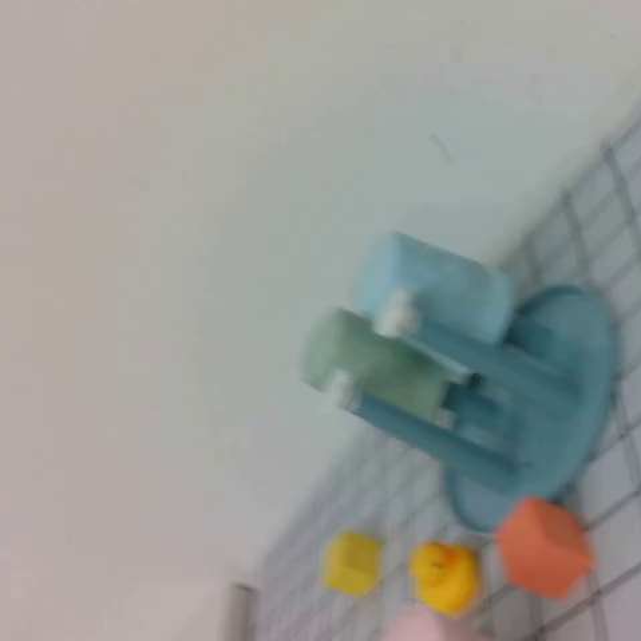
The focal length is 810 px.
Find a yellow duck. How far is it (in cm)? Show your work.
Location: (446, 570)
Opposite edges: (414, 578), (479, 578)
Span in the image = 479 − 414 = 65 px
True span ≈ 4.0 cm
Depth = focal length × true span ÷ span in the image = 810 × 4.0 ÷ 65 = 49.8 cm
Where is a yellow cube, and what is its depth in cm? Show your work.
Location: (353, 561)
Opposite edges: (345, 593), (360, 532)
Span in the image = √((360 − 345)² + (593 − 532)²) = 63 px
True span ≈ 4.5 cm
Depth = focal length × true span ÷ span in the image = 810 × 4.5 ÷ 63 = 57.9 cm
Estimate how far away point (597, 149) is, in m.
0.559
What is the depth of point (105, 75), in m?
0.543
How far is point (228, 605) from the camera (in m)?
0.873
